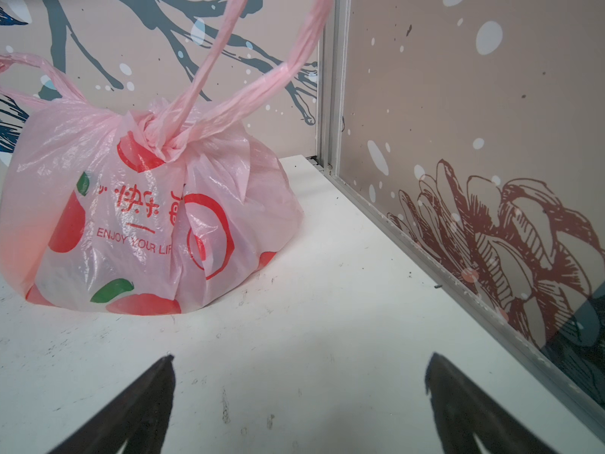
Question: From the camera's view, which side of the fruit @ (135, 305), left or right, is nearer to the gripper?
Answer: Right.

Question: Which direction of camera yaw, right or left, would bring the plastic bag @ (151, 205) closer to the middle of the image?
Answer: Left.

